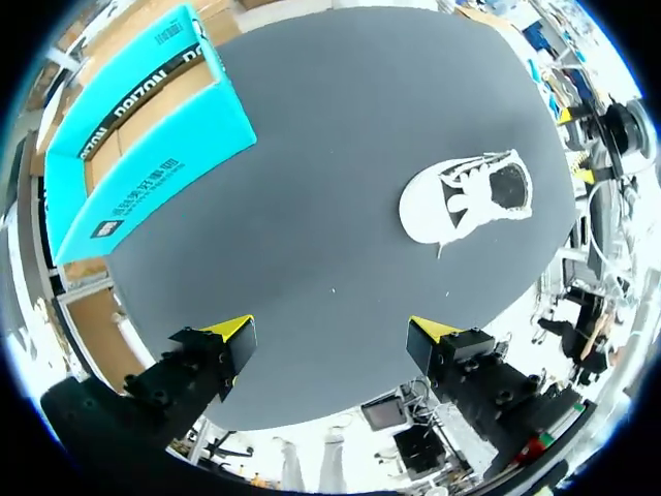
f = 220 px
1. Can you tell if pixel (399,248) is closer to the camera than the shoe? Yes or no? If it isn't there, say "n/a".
No
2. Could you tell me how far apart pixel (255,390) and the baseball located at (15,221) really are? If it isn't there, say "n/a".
n/a
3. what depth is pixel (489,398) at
Around 1.5 inches.
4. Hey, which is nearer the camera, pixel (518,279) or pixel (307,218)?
Closer: pixel (307,218)
